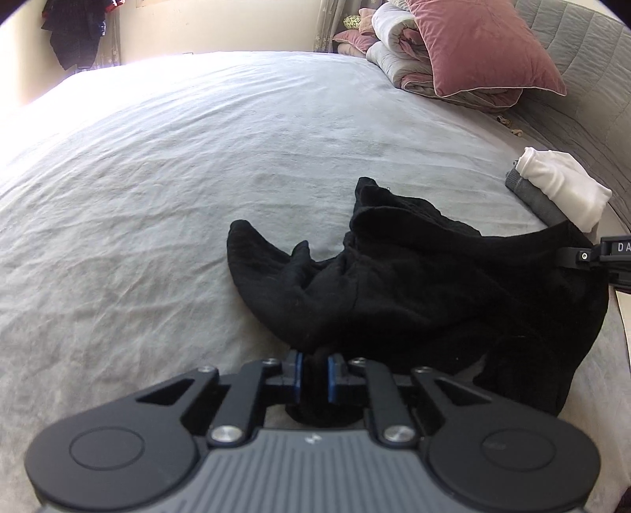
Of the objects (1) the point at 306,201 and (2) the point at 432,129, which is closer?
(1) the point at 306,201

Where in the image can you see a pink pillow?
(485, 43)

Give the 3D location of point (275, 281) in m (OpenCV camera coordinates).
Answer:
(-0.026, 0.003, 0.204)

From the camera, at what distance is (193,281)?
0.22 meters

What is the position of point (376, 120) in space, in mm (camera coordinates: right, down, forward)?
(121, -299, 494)

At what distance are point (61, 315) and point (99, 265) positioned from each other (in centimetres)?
5.9

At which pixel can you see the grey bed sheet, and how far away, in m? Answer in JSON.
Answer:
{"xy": [197, 178], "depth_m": 0.306}

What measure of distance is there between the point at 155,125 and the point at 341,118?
33.2 cm

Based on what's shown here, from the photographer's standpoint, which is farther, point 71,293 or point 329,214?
point 329,214

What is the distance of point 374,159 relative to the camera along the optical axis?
15.12 inches

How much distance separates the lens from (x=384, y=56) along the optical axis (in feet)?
2.71

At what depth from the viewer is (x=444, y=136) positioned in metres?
0.50

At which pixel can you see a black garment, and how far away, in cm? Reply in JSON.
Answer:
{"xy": [414, 276], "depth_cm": 19.5}

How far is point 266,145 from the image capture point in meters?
0.37

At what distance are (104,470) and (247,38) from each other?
2478 millimetres

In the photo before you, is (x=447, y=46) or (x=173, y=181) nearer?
(x=173, y=181)

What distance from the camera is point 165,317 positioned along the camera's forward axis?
0.637 ft

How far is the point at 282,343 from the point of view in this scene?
0.19 meters

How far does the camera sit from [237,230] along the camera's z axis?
231mm

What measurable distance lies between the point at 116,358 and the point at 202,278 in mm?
92
